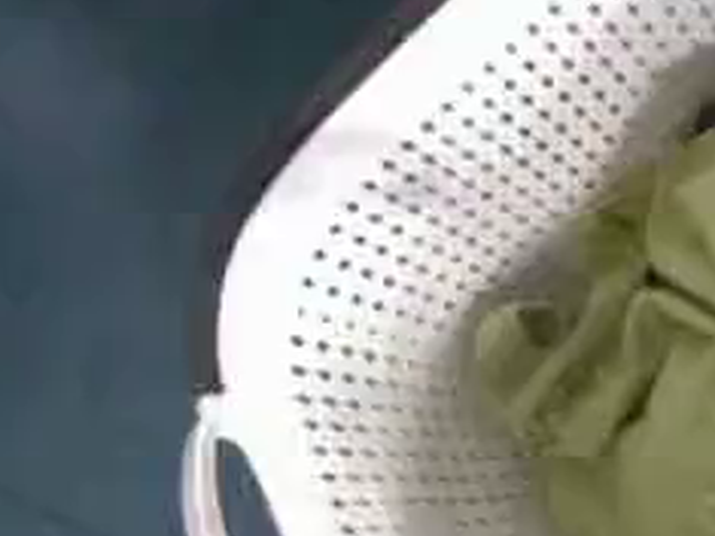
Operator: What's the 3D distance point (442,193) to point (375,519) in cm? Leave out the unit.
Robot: 14.4
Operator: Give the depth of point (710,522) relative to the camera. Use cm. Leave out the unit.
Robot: 36.2
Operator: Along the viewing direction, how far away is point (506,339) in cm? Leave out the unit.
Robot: 46.1
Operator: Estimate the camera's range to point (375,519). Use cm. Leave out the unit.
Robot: 44.1
